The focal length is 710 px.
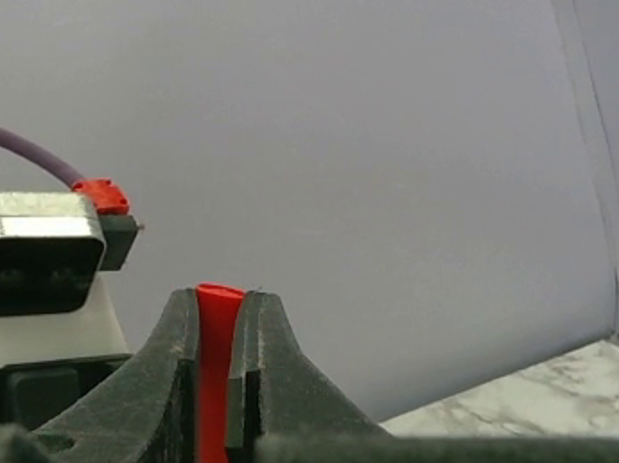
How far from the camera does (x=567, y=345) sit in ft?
3.02

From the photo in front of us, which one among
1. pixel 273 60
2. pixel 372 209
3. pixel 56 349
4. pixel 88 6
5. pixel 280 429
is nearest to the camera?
pixel 280 429

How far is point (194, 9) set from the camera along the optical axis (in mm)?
704

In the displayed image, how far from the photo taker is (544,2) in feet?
2.73

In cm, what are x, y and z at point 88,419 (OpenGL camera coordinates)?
(-2.5, -2.1, -8.0)

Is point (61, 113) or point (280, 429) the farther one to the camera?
point (61, 113)

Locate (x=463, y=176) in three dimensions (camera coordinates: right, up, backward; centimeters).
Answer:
(17.8, 6.4, -83.4)

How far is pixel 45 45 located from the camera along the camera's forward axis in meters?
0.66

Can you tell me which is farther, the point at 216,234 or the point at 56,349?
the point at 216,234

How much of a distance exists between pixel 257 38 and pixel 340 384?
402 mm

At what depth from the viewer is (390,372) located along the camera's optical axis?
847 millimetres

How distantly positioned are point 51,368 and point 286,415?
170mm

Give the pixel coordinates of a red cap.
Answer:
(216,375)

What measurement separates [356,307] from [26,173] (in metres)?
0.39

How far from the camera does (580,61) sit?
0.85 m

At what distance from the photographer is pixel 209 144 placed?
0.73 meters

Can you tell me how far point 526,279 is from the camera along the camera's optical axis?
0.88m

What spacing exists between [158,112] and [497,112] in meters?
0.39
